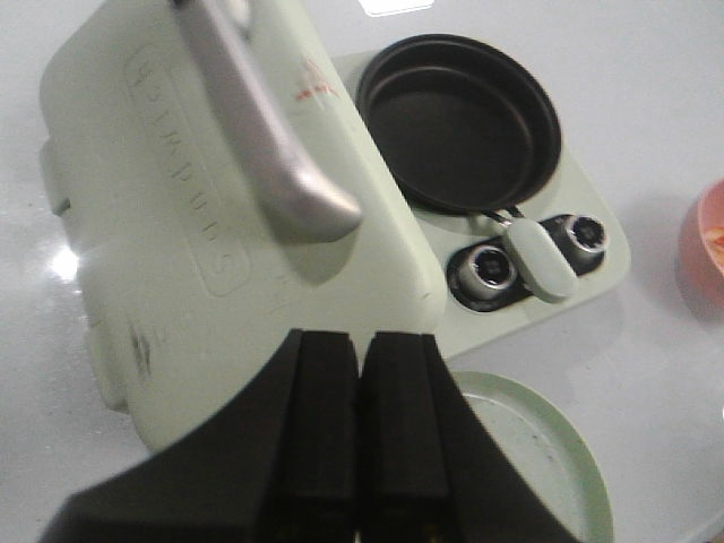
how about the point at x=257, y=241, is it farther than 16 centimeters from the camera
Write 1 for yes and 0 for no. 1
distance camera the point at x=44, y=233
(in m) 0.402 meters
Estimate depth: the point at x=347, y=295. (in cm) 21.0 centimeters
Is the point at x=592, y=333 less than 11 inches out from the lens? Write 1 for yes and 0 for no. 0
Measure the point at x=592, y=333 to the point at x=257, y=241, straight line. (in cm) 33.3 centimeters
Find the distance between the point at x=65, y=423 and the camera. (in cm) 35.1 centimeters
